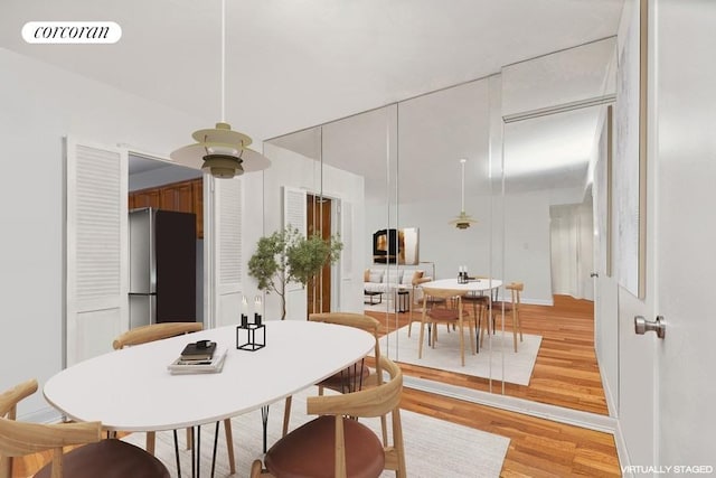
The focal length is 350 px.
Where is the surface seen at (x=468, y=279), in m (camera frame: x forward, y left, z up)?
(3.00, -0.95, -0.35)

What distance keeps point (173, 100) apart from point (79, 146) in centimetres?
89

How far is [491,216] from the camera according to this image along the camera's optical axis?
2.86 meters

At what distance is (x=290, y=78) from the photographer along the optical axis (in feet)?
9.30

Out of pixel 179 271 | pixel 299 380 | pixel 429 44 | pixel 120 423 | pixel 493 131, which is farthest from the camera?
pixel 179 271

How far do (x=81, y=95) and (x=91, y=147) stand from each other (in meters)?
0.43

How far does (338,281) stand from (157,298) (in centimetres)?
193

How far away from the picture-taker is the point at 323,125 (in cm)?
391

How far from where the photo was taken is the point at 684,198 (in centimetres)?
81

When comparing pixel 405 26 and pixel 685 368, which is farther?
pixel 405 26

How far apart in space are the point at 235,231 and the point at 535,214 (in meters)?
3.09

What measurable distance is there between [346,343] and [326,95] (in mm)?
2308

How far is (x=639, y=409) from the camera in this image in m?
1.51

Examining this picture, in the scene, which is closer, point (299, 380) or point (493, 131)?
point (299, 380)

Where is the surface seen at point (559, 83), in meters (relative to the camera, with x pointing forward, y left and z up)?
(2.56, -1.49, 1.15)

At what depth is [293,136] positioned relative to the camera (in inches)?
165

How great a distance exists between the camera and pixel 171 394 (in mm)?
1153

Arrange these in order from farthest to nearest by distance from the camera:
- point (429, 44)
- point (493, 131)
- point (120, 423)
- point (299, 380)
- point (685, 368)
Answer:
point (493, 131) → point (429, 44) → point (299, 380) → point (120, 423) → point (685, 368)

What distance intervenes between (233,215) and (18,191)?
5.93ft

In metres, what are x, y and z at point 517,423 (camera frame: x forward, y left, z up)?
(2.42, -1.11, -1.29)

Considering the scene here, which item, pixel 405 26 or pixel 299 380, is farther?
pixel 405 26

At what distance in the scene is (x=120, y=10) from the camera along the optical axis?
2045 millimetres

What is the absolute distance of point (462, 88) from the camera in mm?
2971
